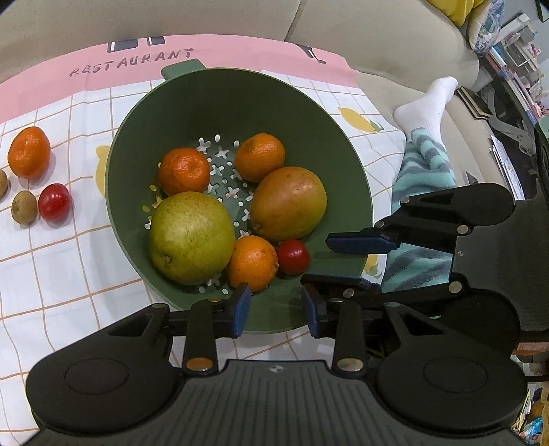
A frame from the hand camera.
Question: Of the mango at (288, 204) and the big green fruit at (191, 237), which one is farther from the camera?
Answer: the mango

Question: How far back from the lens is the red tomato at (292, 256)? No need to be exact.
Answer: 8 inches

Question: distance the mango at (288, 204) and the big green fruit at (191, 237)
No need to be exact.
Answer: 3 inches

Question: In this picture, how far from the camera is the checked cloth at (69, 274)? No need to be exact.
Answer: 6 inches

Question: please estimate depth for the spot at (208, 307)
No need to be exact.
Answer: 4 inches

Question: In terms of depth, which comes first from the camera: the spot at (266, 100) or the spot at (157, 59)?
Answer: the spot at (266, 100)

